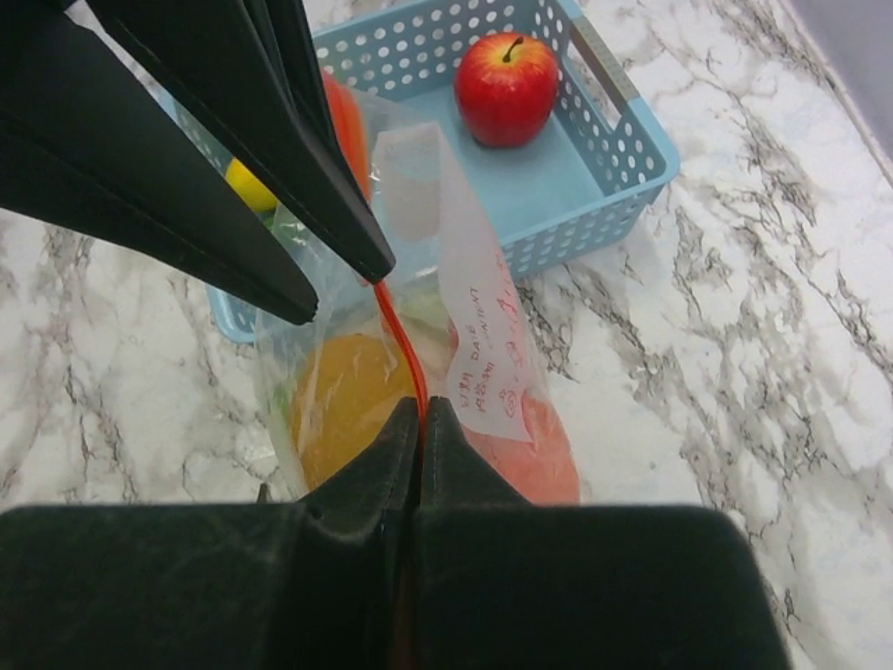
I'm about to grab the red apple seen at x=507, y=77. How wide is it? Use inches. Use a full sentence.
The true width of the red apple seen at x=507, y=77 is 3.0 inches.
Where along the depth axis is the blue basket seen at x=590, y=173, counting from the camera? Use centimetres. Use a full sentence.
The blue basket seen at x=590, y=173 lies at roughly 43.2 centimetres from the camera.
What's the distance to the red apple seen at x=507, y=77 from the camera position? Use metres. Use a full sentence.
The red apple seen at x=507, y=77 is at a depth of 0.386 metres.
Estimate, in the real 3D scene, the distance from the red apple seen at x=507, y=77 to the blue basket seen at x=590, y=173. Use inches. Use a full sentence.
The distance separating the red apple seen at x=507, y=77 and the blue basket seen at x=590, y=173 is roughly 4.0 inches.
